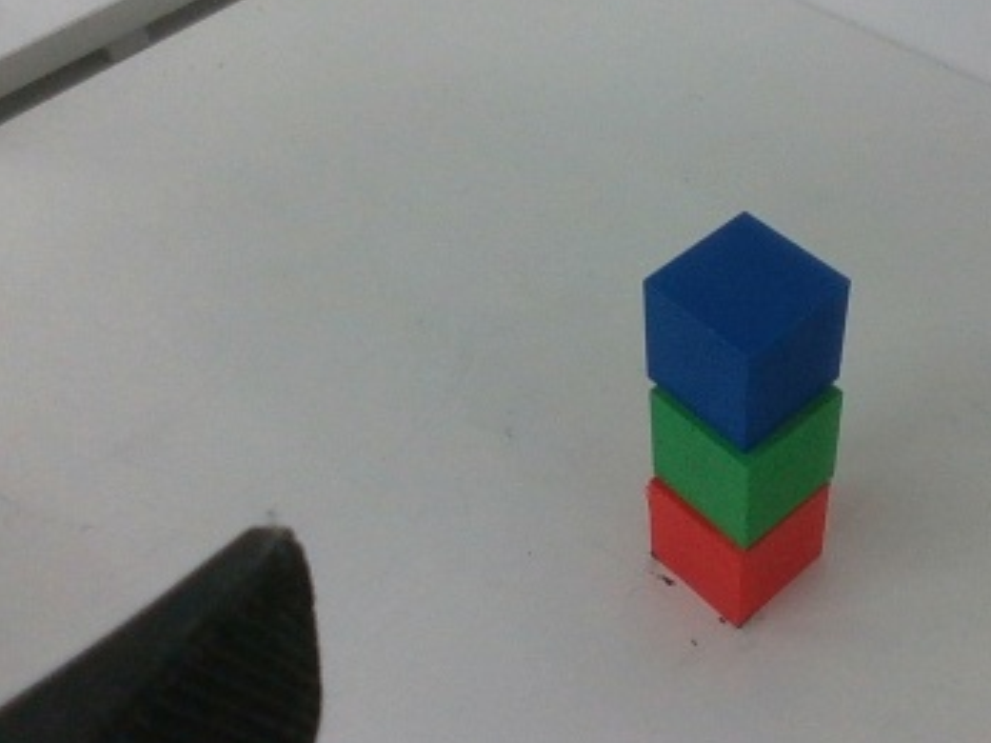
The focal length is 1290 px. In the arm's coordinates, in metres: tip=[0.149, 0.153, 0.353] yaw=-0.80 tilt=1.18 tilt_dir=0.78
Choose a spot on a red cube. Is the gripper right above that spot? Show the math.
Red cube: at (735, 575)
Spot straight below the gripper: below the picture
Error right in the picture: about 0.027 m
Error up in the picture: about 0.216 m
Picture right, in the arm's axes = (cos(yaw), sin(yaw)) = (cos(-0.80), sin(-0.80)) = (0.697, -0.717)
Picture up, in the arm's axes = (-sin(yaw), cos(yaw)) = (0.717, 0.697)
Move = error right * picture right + error up * picture up = 0.027 * (0.697, -0.717) + 0.216 * (0.717, 0.697) = (0.174, 0.131) m
Target = tip + move = (0.149, 0.153) + (0.174, 0.131) = (0.323, 0.284) m
Distance to move = sqrt(0.174^2 + 0.131^2) = 0.218 m
Lined up (within 0.02 m)? 0.218 >= 0.02, so no
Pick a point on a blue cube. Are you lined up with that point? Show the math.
Blue cube: at (746, 298)
Spot straight below the gripper: below the picture
Error right in the picture: about 0.026 m
Error up in the picture: about 0.239 m
Picture right, in the arm's axes = (cos(yaw), sin(yaw)) = (cos(-0.80), sin(-0.80)) = (0.697, -0.717)
Picture up, in the arm's axes = (-sin(yaw), cos(yaw)) = (0.717, 0.697)
Move = error right * picture right + error up * picture up = 0.026 * (0.697, -0.717) + 0.239 * (0.717, 0.697) = (0.189, 0.148) m
Target = tip + move = (0.149, 0.153) + (0.189, 0.148) = (0.338, 0.301) m
Distance to move = sqrt(0.189^2 + 0.148^2) = 0.240 m
Lined up (within 0.02 m)? 0.240 >= 0.02, so no
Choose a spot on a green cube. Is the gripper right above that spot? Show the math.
Green cube: at (735, 484)
Spot straight below the gripper: below the picture
Error right in the picture: about 0.024 m
Error up in the picture: about 0.216 m
Picture right, in the arm's axes = (cos(yaw), sin(yaw)) = (cos(-0.80), sin(-0.80)) = (0.697, -0.717)
Picture up, in the arm's axes = (-sin(yaw), cos(yaw)) = (0.717, 0.697)
Move = error right * picture right + error up * picture up = 0.024 * (0.697, -0.717) + 0.216 * (0.717, 0.697) = (0.172, 0.133) m
Target = tip + move = (0.149, 0.153) + (0.172, 0.133) = (0.321, 0.286) m
Distance to move = sqrt(0.172^2 + 0.133^2) = 0.217 m
Lined up (within 0.02 m)? 0.217 >= 0.02, so no
